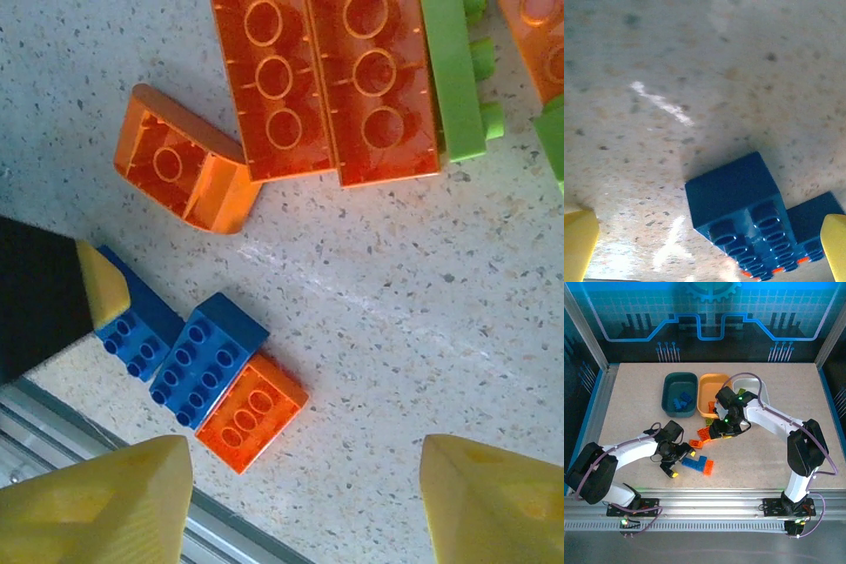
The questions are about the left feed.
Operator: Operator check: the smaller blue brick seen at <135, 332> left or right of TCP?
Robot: I'd say left.
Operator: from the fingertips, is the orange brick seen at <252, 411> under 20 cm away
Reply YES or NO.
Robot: YES
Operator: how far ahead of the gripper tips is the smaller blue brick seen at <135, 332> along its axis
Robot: Around 118 mm to go.
